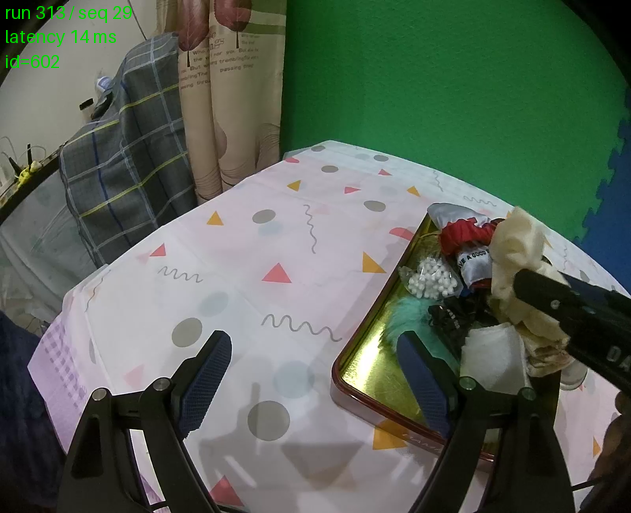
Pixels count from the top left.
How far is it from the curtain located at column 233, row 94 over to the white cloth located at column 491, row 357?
497 mm.
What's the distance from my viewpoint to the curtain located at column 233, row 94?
337 mm.
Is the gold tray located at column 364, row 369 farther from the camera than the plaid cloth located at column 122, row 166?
No.
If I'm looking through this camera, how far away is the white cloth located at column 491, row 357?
114 mm.
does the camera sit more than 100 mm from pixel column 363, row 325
Yes.
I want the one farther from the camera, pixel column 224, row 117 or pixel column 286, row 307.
Pixel column 224, row 117.
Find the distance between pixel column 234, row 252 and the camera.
267 mm.
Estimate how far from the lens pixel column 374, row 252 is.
264 mm.
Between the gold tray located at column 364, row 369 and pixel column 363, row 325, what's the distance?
46 mm.
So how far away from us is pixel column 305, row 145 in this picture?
598 mm.
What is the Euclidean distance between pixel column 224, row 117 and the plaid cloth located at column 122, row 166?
319 mm.
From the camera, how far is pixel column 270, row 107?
469 mm.
